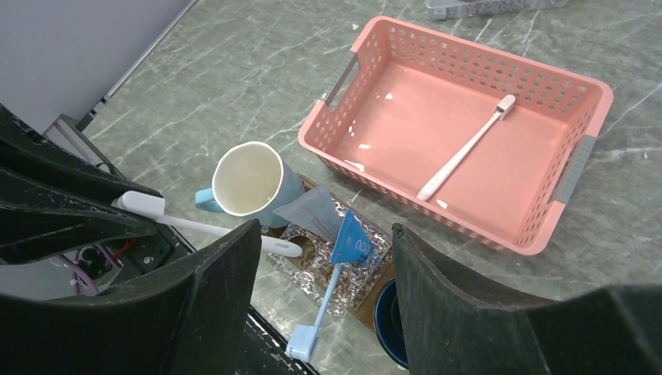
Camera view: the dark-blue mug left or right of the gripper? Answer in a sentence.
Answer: To center on the dark-blue mug, the arm must translate right.
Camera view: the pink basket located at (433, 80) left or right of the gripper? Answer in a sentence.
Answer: To center on the pink basket, the arm must translate right.
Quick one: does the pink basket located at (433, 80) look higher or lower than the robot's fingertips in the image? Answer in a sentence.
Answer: The pink basket located at (433, 80) is higher in the image.
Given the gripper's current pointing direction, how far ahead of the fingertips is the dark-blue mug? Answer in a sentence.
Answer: The along-axis distance from the fingertips to the dark-blue mug works out to 3.9 centimetres.
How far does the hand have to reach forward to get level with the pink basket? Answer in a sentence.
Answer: The forward offset of the pink basket from the gripper's fingertips along the gripper's axis is 35.5 centimetres.
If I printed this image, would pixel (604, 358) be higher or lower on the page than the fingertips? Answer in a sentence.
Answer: In the image, pixel (604, 358) appears lower than the fingertips.
